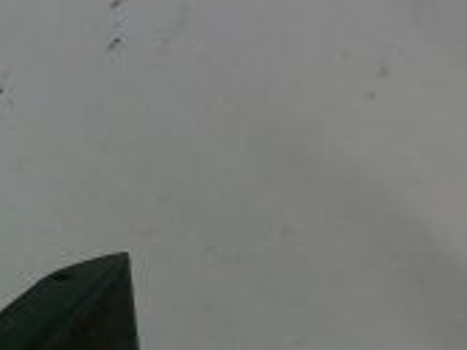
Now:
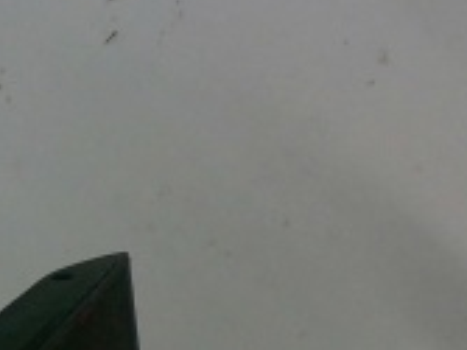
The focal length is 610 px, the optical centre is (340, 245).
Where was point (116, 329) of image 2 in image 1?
on the gripper
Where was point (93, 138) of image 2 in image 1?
[95, 143]
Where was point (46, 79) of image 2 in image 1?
[48, 84]
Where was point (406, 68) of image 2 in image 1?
[406, 80]
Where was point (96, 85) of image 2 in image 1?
[98, 90]
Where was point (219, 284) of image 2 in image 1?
[218, 289]
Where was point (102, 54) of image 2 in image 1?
[104, 60]
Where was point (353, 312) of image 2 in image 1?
[350, 319]
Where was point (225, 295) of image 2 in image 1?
[223, 300]
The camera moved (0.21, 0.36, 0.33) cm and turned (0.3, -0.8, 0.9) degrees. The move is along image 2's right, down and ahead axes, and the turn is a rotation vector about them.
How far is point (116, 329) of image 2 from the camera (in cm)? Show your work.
In image 1: it moves with the camera, so can't triangulate
Estimated depth ~ 9.1 cm
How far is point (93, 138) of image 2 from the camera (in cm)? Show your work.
In image 1: (95, 143)
Lens distortion: small
Corrected for the turn = (95, 143) rotated by (-0.3, 0.8, -0.9) degrees = (104, 151)
Parallax in y = 151 - 138 = 13 px
Pixels from centre = 151 - 245 = -94 px
Depth = (focal length * move down - pixels from centre * move ahead) / parallax = (610 * 0.36 - (-94) * 0.33) / 13 = (219.6 - (-31.02)) / 13 = 250.62 / 13 = 19.3 cm
